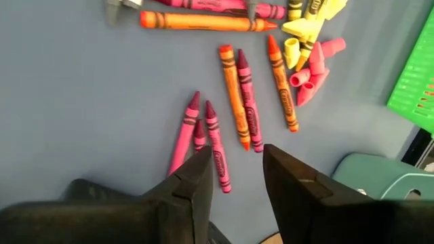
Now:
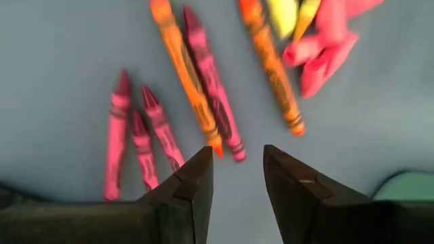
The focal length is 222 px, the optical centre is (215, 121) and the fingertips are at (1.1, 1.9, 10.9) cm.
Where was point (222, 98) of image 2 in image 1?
[254, 109]
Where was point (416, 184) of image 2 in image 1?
[361, 159]
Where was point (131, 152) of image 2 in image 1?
[191, 149]
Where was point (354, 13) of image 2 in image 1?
[329, 56]
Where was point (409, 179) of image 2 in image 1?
[357, 158]
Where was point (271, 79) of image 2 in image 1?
[282, 95]
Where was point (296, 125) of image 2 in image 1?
[294, 125]
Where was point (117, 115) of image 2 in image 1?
[188, 122]
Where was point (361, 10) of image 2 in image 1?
[332, 54]
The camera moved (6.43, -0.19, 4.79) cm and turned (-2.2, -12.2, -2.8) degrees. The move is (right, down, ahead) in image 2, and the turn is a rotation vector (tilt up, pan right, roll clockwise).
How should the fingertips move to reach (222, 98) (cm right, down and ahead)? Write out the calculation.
Match in image 1: (254, 109)
Lens distortion: small
With the camera's turn undone = (254, 109) rotated by (2.2, 12.2, 2.8) degrees = (306, 103)
Parallax in x = 306 - 222 = 84 px
Pixels from centre = 306 - 215 = 91 px
Depth = (focal length × move right - pixels from centre × move ahead) / parallax = (222 × 6.43 - 91 × 4.79) / 84 = (1427.46 - 435.89) / 84 = 991.57 / 84 = 11.8 cm
Right of the camera = (x - centre x) × depth / focal length = (222 - 215) × 11.8 / 222 = 0.4 cm
Down from the camera = (y - centre y) × depth / focal length = (98 - 121) × 11.8 / 222 = -1.2 cm
Offset = (right, down, depth) - fingertips = (0.4, -1.2, 11.8) - (1.1, 1.9, 10.9) = (-0.7, -3.1, 0.9) cm
Would the fingertips close on that exact spot? no
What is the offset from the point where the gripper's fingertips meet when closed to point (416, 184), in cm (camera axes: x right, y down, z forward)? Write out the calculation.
Match in image 1: (361, 159)
Lens distortion: small
With the camera's turn undone = (361, 159) rotated by (2.2, 12.2, 2.8) degrees = (437, 166)
Parallax in x = 437 - 416 = 21 px
Pixels from centre = 437 - 215 = 222 px
Depth = (focal length × move right - pixels from centre × move ahead) / parallax = (222 × 6.43 - 222 × 4.79) / 21 = (1427.46 - 1063.38) / 21 = 364.08 / 21 = 17.3 cm
Right of the camera ≈ 15.8 cm
Down from the camera ≈ 5.0 cm
Offset = (right, down, depth) - fingertips = (15.8, 5.0, 17.3) - (1.1, 1.9, 10.9) = (14.7, 3.1, 6.4) cm
Would the fingertips close on that exact spot? no
